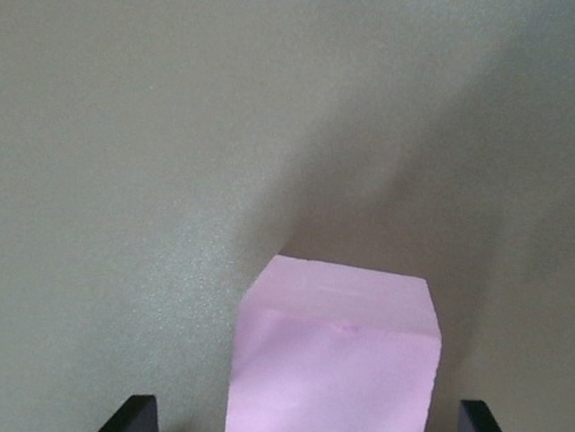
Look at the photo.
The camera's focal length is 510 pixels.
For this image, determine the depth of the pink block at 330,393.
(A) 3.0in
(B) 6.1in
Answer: B
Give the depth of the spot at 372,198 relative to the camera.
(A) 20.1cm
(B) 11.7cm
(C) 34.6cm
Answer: A
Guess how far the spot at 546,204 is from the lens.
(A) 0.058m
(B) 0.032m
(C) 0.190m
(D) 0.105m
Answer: C
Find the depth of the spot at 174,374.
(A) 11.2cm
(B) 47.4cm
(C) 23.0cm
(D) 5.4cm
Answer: C
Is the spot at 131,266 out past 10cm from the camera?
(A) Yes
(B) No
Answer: A
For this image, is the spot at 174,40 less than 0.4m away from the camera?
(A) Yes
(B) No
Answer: A
